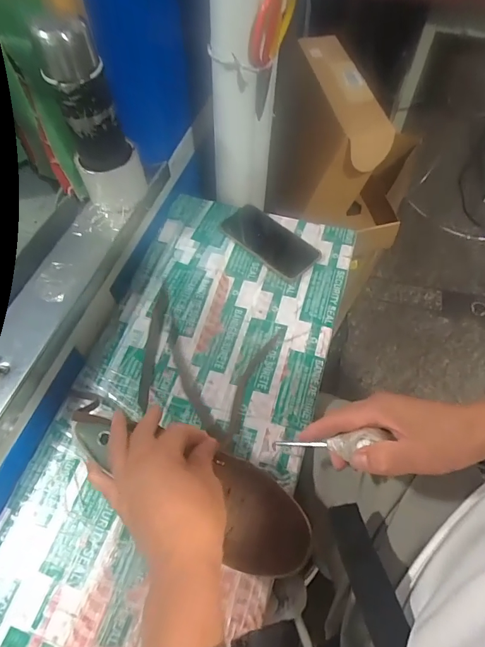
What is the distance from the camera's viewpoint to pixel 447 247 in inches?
59.89

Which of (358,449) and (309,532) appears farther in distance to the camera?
(309,532)

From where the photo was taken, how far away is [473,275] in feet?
4.774

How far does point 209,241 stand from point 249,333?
7.22 inches

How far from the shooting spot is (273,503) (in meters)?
0.433

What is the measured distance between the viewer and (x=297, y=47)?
848 mm

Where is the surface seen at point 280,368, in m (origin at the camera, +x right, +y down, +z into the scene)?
(0.051, 0.061, 0.560)

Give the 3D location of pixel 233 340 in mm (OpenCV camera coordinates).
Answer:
(-12, 25, 587)

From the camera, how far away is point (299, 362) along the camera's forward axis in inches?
22.22

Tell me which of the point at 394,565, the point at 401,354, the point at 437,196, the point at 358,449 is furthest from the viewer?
the point at 437,196

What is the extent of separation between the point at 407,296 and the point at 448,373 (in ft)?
0.991

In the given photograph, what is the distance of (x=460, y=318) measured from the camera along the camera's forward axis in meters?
1.374

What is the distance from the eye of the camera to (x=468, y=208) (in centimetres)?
171.2

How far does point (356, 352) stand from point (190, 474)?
3.512ft

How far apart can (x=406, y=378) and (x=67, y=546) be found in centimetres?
109.1

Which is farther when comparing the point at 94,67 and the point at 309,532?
the point at 94,67

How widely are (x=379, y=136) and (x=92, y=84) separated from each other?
1.535 feet

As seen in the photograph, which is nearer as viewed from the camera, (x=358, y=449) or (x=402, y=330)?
(x=358, y=449)

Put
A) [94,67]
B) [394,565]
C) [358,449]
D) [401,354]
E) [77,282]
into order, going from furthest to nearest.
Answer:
[401,354] > [77,282] > [94,67] > [394,565] > [358,449]

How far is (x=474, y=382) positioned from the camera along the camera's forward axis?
4.123 ft

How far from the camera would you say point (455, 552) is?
1.164ft

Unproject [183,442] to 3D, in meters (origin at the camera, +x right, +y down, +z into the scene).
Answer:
(-0.053, 0.106, 0.369)

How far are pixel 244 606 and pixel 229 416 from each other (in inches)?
7.94
